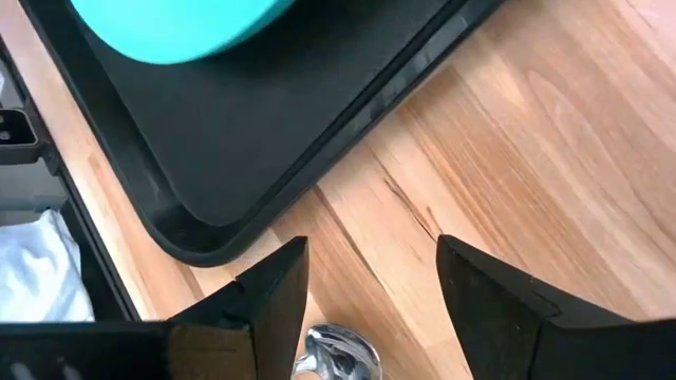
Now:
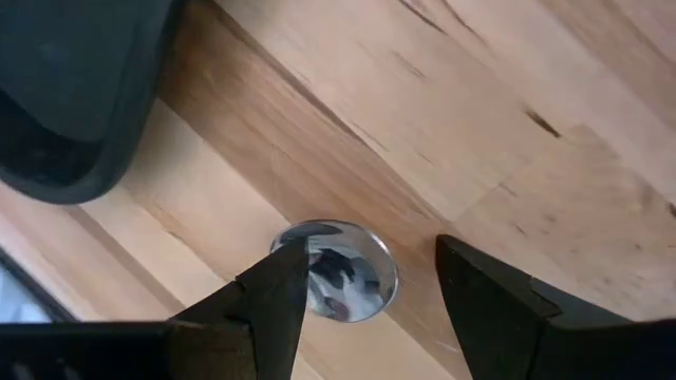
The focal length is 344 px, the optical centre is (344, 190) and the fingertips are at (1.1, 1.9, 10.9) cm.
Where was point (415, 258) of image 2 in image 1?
[398, 366]
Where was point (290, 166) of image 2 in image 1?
[333, 282]
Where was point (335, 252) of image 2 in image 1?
[347, 353]
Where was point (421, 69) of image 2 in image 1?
[420, 255]
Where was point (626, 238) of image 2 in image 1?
out of view
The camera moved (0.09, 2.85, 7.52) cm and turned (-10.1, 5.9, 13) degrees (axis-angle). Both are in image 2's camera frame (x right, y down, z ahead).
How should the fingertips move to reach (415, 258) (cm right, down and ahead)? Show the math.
Same point in image 1: (398, 366)
Lens distortion: small
Without the rotation = (398, 366) rotated by (10.1, -5.9, -13) degrees = (389, 282)
Parallax in x = 389 - 415 = -26 px
Pixels from centre = 389 - 344 = 45 px
Depth = (focal length · move right - pixels from centre · move ahead) / parallax = (344 · 0.09 - 45 · 7.52) / (-26) = (30.96 - 338.4) / (-26) = -307.44 / (-26) = 11.8 cm
Right of the camera = (x - centre x) · depth / focal length = (415 - 344) · 11.8 / 344 = 2.4 cm
Down from the camera = (y - centre y) · depth / focal length = (258 - 190) · 11.8 / 344 = 2.3 cm
Offset = (right, down, depth) - fingertips = (2.4, 2.3, 11.8) - (1.1, 1.9, 10.9) = (1.3, 0.4, 0.9) cm
If I closed now, would that point be between the fingertips? maybe
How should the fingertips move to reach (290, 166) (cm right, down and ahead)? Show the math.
Same point in image 1: (333, 282)
Lens distortion: small
Without the rotation = (333, 282) rotated by (10.1, -5.9, -13) degrees = (312, 224)
Parallax in y = 224 - 166 = 58 px
Pixels from centre = 224 - 190 = 34 px
Depth = (focal length · move down - pixels from centre · move ahead) / parallax = (344 · 2.85 - 34 · 7.52) / 58 = (980.4 - 255.68) / 58 = 724.72 / 58 = 12.5 cm
Right of the camera = (x - centre x) · depth / focal length = (290 - 344) · 12.5 / 344 = -2.0 cm
Down from the camera = (y - centre y) · depth / focal length = (166 - 190) · 12.5 / 344 = -0.9 cm
Offset = (right, down, depth) - fingertips = (-2.0, -0.9, 12.5) - (1.1, 1.9, 10.9) = (-3.1, -2.8, 1.6) cm
If I closed now, would that point be between the fingertips? no
